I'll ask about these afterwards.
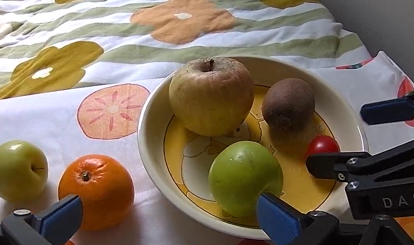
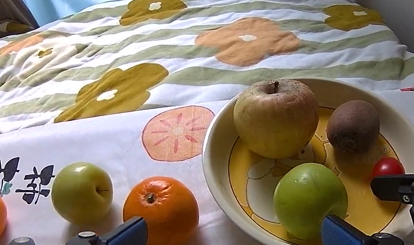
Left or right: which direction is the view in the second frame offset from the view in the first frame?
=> left
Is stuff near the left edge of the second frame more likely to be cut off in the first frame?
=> yes
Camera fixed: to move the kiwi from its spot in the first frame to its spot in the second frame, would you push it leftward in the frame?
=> no
